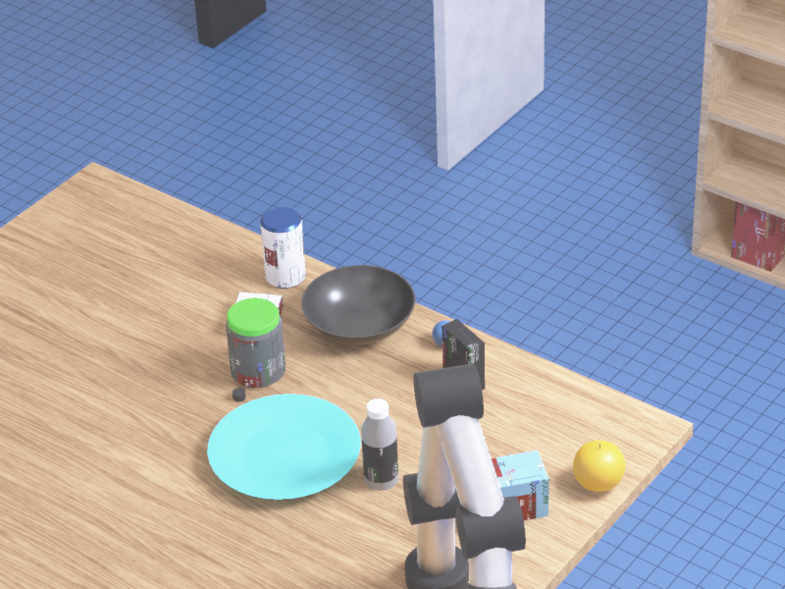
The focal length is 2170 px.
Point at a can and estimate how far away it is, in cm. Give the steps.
Position in the image: (283, 247)
Opposite edges: (279, 207), (286, 287)
Span in the image = √((286 − 279)² + (287 − 207)²) = 80 px
Actual span ≈ 13.3 cm
Distance from the camera = focal length × actual span ÷ span in the image = 2170 × 13.3 ÷ 80 = 360.8 cm
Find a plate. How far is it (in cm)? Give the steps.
Position in the image: (284, 446)
Opposite edges: (208, 451), (359, 441)
Span in the image = √((359 − 208)² + (451 − 441)²) = 151 px
Actual span ≈ 22.5 cm
Distance from the camera = focal length × actual span ÷ span in the image = 2170 × 22.5 ÷ 151 = 323.3 cm
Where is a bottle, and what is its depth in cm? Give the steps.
Position in the image: (379, 447)
Opposite edges: (362, 445), (397, 443)
Span in the image = √((397 − 362)² + (445 − 443)²) = 35 px
Actual span ≈ 4.9 cm
Distance from the camera = focal length × actual span ÷ span in the image = 2170 × 4.9 ÷ 35 = 303.8 cm
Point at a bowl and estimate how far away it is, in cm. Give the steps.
Position in the image: (358, 303)
Opposite edges: (301, 304), (414, 304)
Span in the image = 414 − 301 = 113 px
Actual span ≈ 17.9 cm
Distance from the camera = focal length × actual span ÷ span in the image = 2170 × 17.9 ÷ 113 = 343.7 cm
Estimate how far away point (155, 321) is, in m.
3.483
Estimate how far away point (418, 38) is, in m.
5.764
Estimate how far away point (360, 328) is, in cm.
344.5
